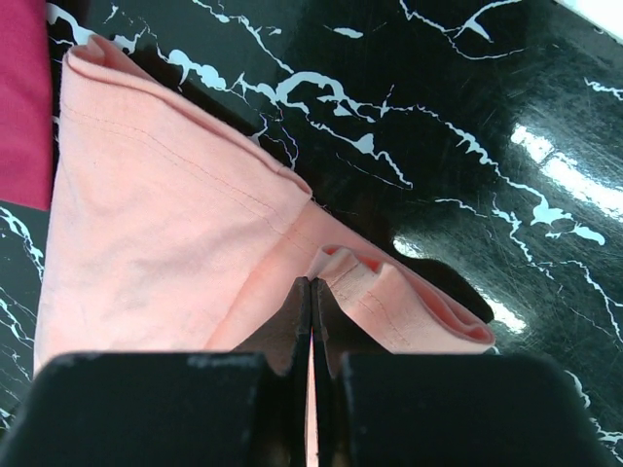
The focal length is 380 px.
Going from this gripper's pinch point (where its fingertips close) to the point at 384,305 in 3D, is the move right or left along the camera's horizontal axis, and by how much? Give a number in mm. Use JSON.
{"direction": "right", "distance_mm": 31}

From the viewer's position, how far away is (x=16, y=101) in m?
0.18

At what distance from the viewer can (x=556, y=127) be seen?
12.3 centimetres

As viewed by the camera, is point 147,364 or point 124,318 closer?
point 147,364

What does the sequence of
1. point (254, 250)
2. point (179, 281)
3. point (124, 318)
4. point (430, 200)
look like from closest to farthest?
1. point (430, 200)
2. point (254, 250)
3. point (179, 281)
4. point (124, 318)

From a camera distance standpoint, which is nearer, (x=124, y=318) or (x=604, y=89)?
(x=604, y=89)

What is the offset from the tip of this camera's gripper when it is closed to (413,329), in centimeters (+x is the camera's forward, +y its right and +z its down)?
(1.0, 4.3, 1.9)

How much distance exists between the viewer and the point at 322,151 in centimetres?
15.5

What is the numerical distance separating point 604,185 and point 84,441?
15.2cm

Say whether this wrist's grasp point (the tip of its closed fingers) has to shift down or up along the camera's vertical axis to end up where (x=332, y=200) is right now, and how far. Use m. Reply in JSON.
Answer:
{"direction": "up", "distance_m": 0.035}

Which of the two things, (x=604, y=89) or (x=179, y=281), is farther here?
(x=179, y=281)

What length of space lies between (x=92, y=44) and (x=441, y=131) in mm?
145

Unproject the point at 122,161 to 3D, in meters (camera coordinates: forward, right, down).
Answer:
(0.179, -0.092, -0.036)

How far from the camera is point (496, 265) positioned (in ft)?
0.49

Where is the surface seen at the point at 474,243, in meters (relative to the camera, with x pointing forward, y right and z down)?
(0.150, 0.063, 0.002)

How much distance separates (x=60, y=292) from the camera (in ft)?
0.84

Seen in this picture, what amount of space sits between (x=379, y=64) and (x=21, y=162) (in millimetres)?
198

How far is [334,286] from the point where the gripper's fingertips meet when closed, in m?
0.01

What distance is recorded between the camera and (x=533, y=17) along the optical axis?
112mm

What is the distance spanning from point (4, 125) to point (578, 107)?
25.1cm

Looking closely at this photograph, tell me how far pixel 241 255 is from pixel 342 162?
0.07 meters

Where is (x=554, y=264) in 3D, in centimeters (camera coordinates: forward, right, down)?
(14.2, 9.0, 1.0)

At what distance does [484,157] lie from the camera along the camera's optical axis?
134mm

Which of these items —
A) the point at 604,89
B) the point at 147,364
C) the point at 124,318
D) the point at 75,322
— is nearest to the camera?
the point at 147,364

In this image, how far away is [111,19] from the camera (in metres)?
0.16

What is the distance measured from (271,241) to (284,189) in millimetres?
28

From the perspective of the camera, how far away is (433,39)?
124mm
